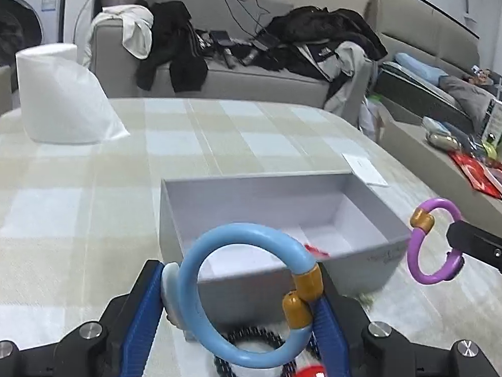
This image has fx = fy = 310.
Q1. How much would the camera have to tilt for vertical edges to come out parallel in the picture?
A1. 32°

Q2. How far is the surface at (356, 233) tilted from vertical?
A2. 4°

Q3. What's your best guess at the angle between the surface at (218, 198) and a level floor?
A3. 88°

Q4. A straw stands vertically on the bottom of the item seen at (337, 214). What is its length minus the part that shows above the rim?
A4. 6.2cm

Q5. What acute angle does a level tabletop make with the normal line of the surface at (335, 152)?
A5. 90°

